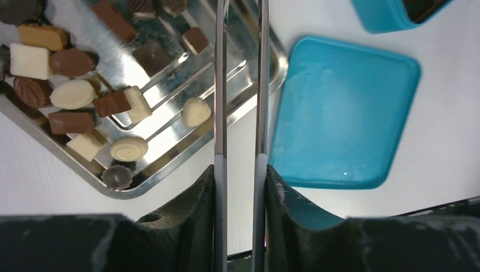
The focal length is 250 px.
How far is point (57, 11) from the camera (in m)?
0.223
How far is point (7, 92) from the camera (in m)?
0.228
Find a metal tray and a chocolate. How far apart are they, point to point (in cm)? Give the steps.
Metal tray: at (182, 82), depth ≈ 26.5 cm
Chocolate: at (32, 89), depth ≈ 22.1 cm
Offset in the image plane ≈ 12.7 cm
Depth offset = 26.5 − 22.1 = 4.4 cm
Distance = √(offset in the image plane² + depth offset²) = √(12.7² + 4.4²) = 13.4 cm
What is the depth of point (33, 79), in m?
0.220
